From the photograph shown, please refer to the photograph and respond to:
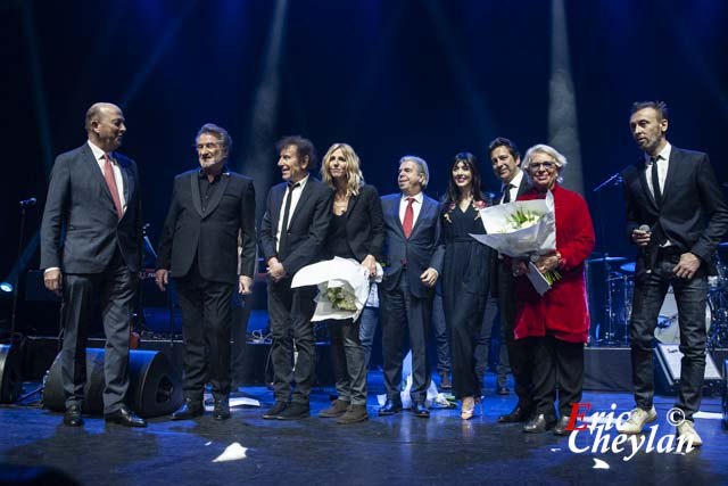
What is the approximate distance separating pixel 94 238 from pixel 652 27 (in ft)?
23.0

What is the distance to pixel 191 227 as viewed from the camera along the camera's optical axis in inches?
167

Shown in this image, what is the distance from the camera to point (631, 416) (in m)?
3.71

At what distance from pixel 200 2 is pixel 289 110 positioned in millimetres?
1685

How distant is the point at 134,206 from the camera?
4176 mm

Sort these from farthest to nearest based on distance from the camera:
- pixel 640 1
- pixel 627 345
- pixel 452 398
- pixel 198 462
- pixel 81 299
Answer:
pixel 640 1 → pixel 627 345 → pixel 452 398 → pixel 81 299 → pixel 198 462

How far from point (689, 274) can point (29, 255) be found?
7083 mm

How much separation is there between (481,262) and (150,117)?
5688 mm

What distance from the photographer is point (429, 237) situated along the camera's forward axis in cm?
455

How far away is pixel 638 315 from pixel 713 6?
588 centimetres

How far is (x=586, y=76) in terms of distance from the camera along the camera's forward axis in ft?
27.8

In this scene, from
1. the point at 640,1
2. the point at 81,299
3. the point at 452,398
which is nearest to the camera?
the point at 81,299

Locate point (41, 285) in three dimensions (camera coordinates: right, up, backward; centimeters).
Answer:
(-309, -40, -664)

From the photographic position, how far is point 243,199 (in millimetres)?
4332

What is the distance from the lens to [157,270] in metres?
4.27

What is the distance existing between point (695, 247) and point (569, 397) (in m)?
1.04

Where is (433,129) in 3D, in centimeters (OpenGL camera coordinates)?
(89, 145, -887)

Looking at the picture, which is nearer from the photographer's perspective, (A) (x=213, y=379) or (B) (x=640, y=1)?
(A) (x=213, y=379)

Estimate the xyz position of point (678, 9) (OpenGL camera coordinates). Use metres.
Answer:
(3.64, 2.70, -8.03)

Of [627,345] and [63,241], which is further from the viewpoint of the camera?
[627,345]

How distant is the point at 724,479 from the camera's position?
2.69 meters

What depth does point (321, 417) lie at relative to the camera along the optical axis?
14.2 feet

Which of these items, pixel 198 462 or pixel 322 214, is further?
pixel 322 214
